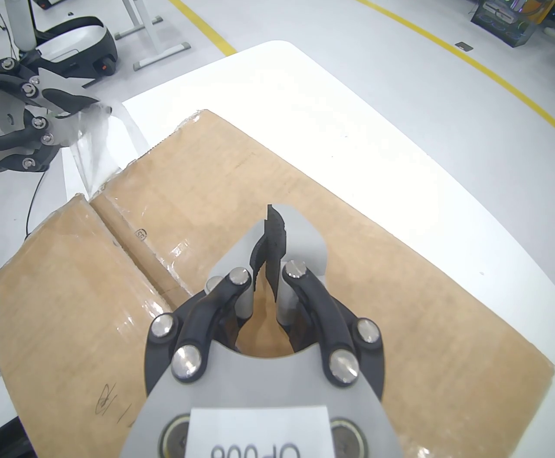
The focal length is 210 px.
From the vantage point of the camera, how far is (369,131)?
0.367 m

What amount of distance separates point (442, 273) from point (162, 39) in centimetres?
244.7

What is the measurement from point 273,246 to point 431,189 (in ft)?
1.093

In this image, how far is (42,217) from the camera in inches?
43.93

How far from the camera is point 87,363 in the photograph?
11.1 cm

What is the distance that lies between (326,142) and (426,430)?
0.371m

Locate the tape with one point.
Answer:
(93, 143)

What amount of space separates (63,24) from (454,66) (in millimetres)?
2846

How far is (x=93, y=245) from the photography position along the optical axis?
0.446 feet

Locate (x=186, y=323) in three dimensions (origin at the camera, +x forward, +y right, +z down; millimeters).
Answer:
(67, -26, 33)

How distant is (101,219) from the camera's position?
14.4 cm

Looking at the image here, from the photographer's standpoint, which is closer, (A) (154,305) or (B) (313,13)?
(A) (154,305)

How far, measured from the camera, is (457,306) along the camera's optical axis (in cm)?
11.0

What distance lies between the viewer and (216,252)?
0.437 feet

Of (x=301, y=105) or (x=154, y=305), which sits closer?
(x=154, y=305)

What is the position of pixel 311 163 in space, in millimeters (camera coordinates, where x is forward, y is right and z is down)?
(352, 76, -101)

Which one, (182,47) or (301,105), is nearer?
(301,105)

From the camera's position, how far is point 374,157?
34.4 cm
